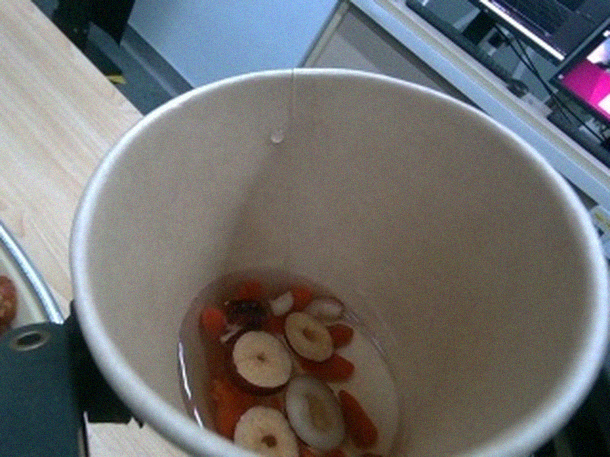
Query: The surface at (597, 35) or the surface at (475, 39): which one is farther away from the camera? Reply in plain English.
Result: As for the surface at (597, 35) and the surface at (475, 39), the farther away is the surface at (475, 39).
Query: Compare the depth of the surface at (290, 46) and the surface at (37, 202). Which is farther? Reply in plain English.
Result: As for the surface at (290, 46) and the surface at (37, 202), the farther away is the surface at (290, 46).
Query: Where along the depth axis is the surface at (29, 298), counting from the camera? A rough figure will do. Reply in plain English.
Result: In camera coordinates, the surface at (29, 298) has a depth of 0.1 m.
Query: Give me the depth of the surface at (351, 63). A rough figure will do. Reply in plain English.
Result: The surface at (351, 63) is at a depth of 1.4 m.
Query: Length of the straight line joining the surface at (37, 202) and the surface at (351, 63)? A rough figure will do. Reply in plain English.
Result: The surface at (37, 202) and the surface at (351, 63) sit about 1.2 m from each other.
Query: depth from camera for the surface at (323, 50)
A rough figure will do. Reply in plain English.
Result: As far as I can tell, the surface at (323, 50) is 1.4 m from the camera.
